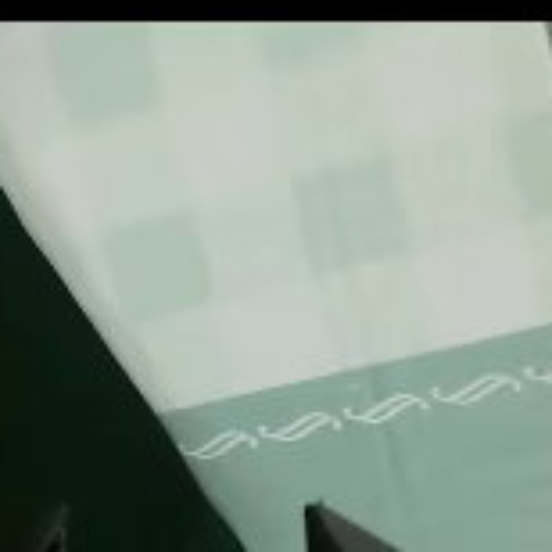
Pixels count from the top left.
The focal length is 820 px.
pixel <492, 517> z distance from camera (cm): 35.5
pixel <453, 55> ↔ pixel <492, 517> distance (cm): 19.0
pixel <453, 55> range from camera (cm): 34.1
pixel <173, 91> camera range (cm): 34.4
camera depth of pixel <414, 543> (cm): 35.8
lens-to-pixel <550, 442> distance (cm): 35.2
